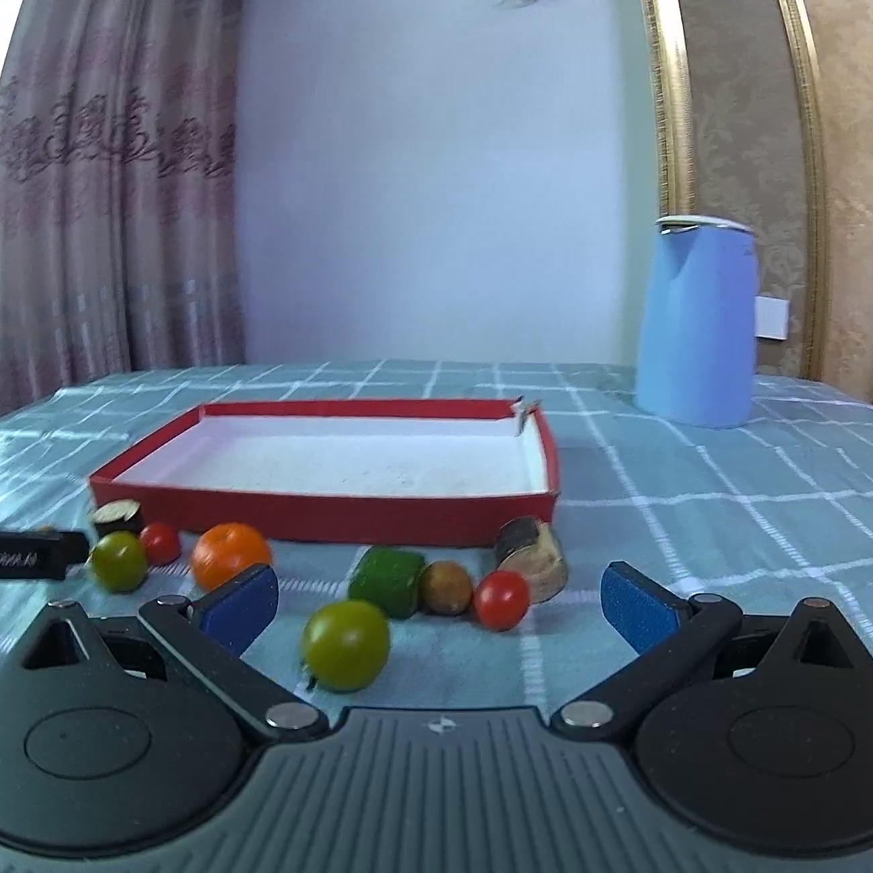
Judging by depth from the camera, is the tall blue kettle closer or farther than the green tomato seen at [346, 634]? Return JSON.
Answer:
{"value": "farther"}
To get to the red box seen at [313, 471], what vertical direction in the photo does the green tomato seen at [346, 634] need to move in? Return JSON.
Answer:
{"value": "up"}
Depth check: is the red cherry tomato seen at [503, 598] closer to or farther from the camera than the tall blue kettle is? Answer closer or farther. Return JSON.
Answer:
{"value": "closer"}
